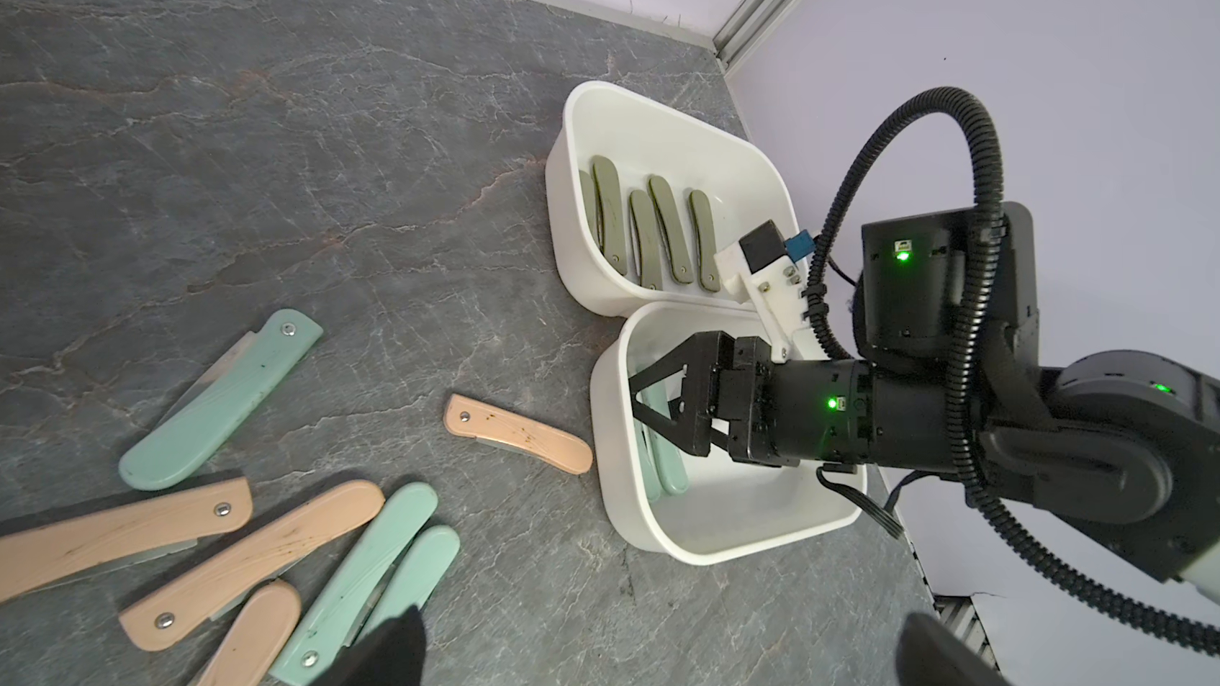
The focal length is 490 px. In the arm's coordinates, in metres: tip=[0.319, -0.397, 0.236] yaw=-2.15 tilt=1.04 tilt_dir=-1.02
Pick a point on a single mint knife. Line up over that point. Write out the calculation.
Single mint knife: at (224, 396)
Spot straight below the gripper: (404, 619)
Error right in the image ≈ -0.100 m
Error up in the image ≈ 0.091 m
Image right, in the arm's axes = (cos(yaw), sin(yaw)) = (cos(-2.15), sin(-2.15)) = (-0.547, -0.837)
Image up, in the arm's axes = (-sin(yaw), cos(yaw)) = (0.837, -0.547)
Move = error right × image right + error up × image up = -0.100 × (-0.547, -0.837) + 0.091 × (0.837, -0.547) = (0.131, 0.034) m
Goal = tip + move = (0.319, -0.397) + (0.131, 0.034) = (0.450, -0.363) m
Length of the move = √(0.131² + 0.034²) = 0.135 m
Lined up before the move (within 0.02 m)? 0.135 ≥ 0.02, so no
